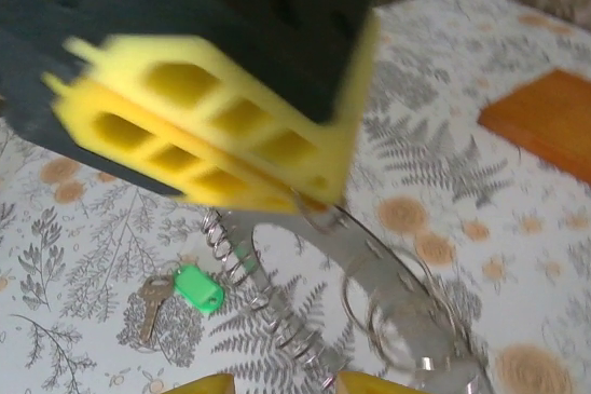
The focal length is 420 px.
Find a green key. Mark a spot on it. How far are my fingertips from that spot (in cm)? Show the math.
Where the fingertips would meet: pixel (285, 393), depth ≈ 9.3 cm
Green key: pixel (194, 284), depth ≈ 30.8 cm
Forward = object depth − fingertip depth = 30.8 − 9.3 = 21.5 cm
Right of the fingertips ≈ -6.4 cm
Down from the fingertips ≈ 0.2 cm
Total distance = √(forward² + right² + down²) = √(21.5² + (-6.4)² + 0.2²) = 22.4 cm
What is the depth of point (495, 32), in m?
0.54
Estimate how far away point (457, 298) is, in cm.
28.8
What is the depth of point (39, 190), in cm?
39.9
